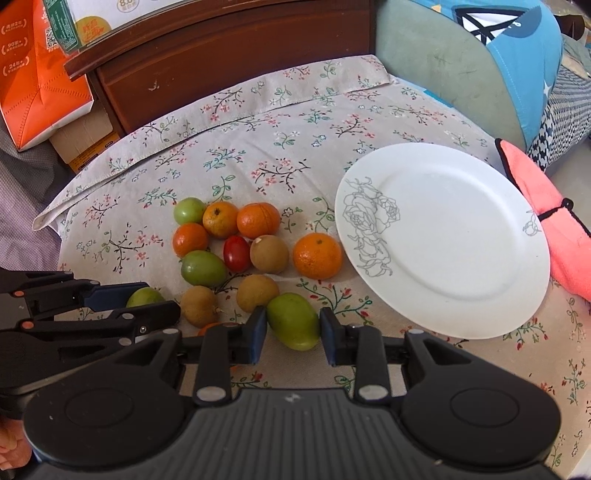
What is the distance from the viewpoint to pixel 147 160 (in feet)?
1.051

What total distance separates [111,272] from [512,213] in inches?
15.41

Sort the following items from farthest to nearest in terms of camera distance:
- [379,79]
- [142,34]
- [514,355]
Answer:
1. [379,79]
2. [142,34]
3. [514,355]

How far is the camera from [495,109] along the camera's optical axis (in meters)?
0.269

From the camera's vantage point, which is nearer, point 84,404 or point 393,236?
point 84,404

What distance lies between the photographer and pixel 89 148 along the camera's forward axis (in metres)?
0.397

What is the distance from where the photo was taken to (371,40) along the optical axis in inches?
15.19

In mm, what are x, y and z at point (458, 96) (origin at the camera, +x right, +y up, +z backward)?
(256, 234, -317)

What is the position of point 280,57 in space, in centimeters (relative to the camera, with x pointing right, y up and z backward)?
(-1.8, 28.7, -34.0)

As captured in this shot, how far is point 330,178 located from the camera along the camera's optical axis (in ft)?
0.829

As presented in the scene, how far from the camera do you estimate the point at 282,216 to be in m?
0.235

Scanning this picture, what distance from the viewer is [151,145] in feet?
1.013

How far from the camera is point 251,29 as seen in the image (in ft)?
0.944

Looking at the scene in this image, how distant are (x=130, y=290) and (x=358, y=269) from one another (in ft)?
0.547

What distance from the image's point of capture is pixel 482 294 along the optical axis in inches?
6.68

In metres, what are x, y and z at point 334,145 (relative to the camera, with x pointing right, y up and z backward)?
(0.047, 0.112, -0.283)

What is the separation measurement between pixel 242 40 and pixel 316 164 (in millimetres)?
225

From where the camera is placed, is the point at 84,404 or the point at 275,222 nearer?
the point at 84,404

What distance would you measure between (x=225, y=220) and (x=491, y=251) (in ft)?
0.737

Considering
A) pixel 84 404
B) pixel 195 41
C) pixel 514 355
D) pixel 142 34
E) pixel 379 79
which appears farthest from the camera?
pixel 379 79

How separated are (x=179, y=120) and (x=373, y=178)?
25.8 cm

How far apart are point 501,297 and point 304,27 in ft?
1.397

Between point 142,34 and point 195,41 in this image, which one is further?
point 195,41
